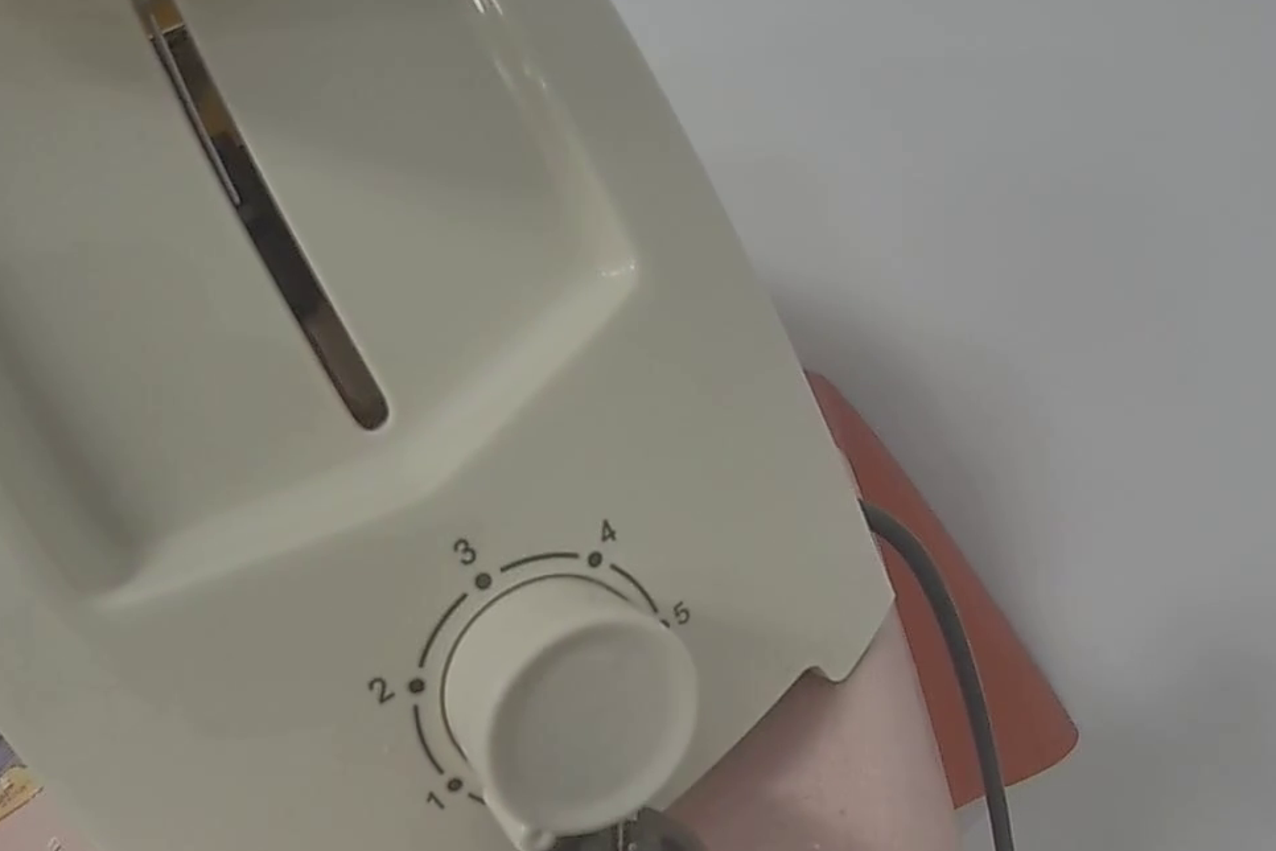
Quick check: the dial knob wider than 10 millimetres? Answer: yes
